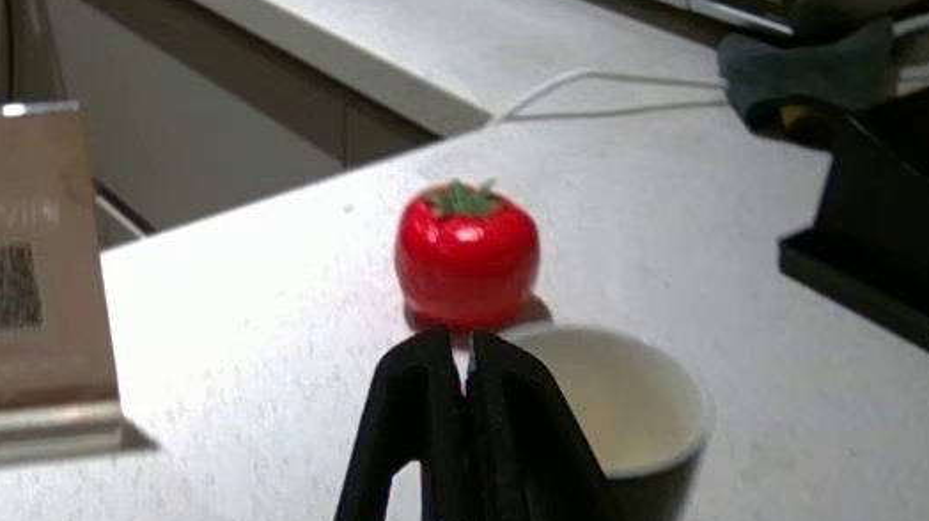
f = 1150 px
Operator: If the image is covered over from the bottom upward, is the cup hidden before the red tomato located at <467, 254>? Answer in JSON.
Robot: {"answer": "yes"}
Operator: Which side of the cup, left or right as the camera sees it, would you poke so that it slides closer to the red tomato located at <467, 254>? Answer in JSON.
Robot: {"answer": "right"}
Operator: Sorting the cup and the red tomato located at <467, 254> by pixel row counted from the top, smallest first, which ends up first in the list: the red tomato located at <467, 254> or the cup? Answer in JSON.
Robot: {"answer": "the red tomato"}
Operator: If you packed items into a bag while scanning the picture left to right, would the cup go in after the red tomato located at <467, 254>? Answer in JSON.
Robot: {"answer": "yes"}
